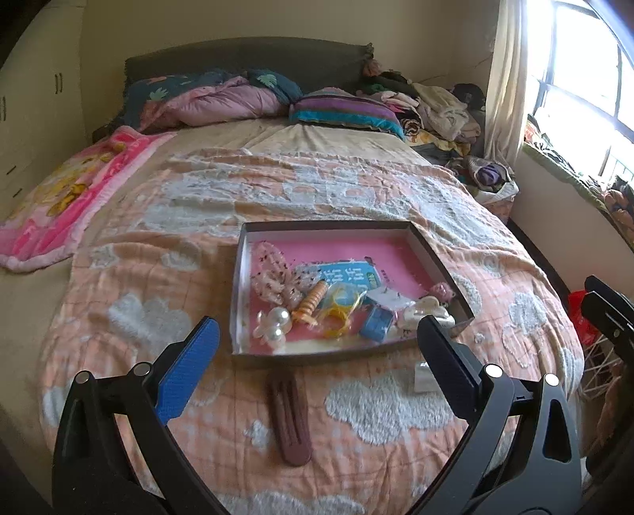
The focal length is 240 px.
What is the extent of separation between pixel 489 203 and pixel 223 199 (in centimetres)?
149.4

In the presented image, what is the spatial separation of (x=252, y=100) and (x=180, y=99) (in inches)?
14.96

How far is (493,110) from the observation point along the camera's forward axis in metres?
1.234

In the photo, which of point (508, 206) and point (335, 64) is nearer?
point (508, 206)

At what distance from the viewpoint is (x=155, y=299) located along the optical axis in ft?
0.932

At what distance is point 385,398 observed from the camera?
229 mm

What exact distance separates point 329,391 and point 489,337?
0.254 meters

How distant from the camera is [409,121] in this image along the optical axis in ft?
4.609

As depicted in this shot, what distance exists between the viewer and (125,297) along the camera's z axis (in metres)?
0.276

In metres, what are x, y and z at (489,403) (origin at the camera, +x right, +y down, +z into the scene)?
(0.051, 0.044, 0.048)

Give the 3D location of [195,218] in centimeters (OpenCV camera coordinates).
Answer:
(-23.5, -6.6, 42.9)

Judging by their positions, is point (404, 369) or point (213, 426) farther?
point (404, 369)

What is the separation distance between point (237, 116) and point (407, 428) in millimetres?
1361

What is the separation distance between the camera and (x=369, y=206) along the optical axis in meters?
0.530

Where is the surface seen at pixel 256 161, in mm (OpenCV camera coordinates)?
(-166, -254, 636)

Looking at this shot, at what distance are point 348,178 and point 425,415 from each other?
1.869 feet

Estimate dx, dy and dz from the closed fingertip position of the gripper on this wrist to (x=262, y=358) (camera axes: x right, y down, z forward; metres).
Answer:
(-0.052, 0.069, 0.089)

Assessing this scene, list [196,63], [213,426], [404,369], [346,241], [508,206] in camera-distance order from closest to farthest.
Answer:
[213,426] < [404,369] < [346,241] < [508,206] < [196,63]

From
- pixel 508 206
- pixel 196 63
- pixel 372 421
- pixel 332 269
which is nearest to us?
pixel 372 421

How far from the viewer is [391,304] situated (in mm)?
291

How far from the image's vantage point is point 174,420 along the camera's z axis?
0.176 m

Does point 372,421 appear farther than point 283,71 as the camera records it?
No

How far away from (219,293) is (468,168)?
1686 millimetres

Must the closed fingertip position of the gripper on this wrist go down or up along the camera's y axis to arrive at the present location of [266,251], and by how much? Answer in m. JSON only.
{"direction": "up", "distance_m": 0.036}

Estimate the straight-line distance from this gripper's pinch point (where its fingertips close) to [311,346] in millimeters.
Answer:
153

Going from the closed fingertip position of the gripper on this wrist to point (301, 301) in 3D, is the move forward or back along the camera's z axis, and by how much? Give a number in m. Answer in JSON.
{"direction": "forward", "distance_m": 0.157}

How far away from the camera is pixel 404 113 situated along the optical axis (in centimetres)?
140.5
